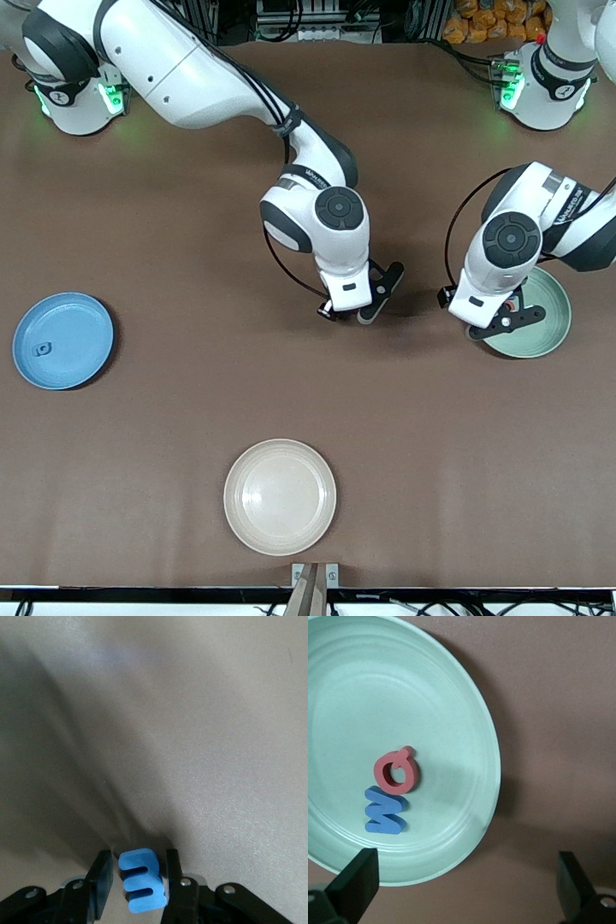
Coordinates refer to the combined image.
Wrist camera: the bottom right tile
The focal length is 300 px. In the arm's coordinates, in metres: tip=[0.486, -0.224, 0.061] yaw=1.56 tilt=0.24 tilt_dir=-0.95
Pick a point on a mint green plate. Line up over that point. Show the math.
Mint green plate: pixel (462, 709)
Where the gripper would land: (483, 831)
Offset right in the picture ≈ -0.016 m
Offset up in the picture ≈ 0.079 m
Picture right, in the arm's axes = (cos(yaw), sin(yaw)) = (cos(1.56), sin(1.56)) = (0.011, 1.000)
Picture up, in the arm's axes = (-sin(yaw), cos(yaw)) = (-1.000, 0.011)
Move = offset right × picture right + offset up × picture up = -0.016 × (0.011, 1.000) + 0.079 × (-1.000, 0.011) = (-0.079, -0.015) m
Target = tip + move = (0.486, -0.224) + (-0.079, -0.015) = (0.407, -0.239) m
Length of the move = √((-0.079)² + (-0.015)²) = 0.080 m
Lined up already (within 0.02 m)? 0.080 ≥ 0.02, so no
